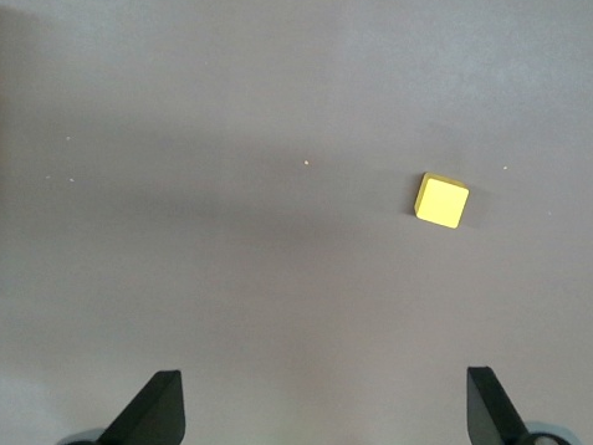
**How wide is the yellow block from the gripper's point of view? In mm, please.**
53 millimetres.

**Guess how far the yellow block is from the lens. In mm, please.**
561 millimetres.

